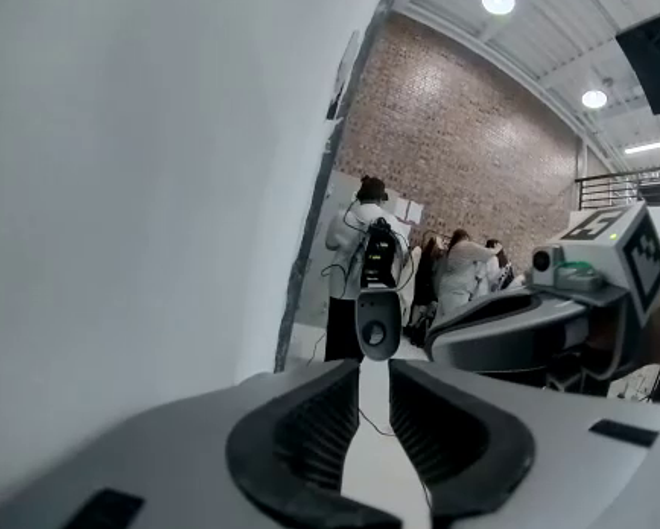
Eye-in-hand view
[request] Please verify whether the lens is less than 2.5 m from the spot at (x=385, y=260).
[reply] Yep
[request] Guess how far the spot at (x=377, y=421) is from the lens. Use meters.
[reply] 1.22
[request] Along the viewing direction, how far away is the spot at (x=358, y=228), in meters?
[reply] 1.31
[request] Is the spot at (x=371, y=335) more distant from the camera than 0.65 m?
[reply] Yep
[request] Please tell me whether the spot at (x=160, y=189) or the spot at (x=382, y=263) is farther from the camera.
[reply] spot at (x=382, y=263)
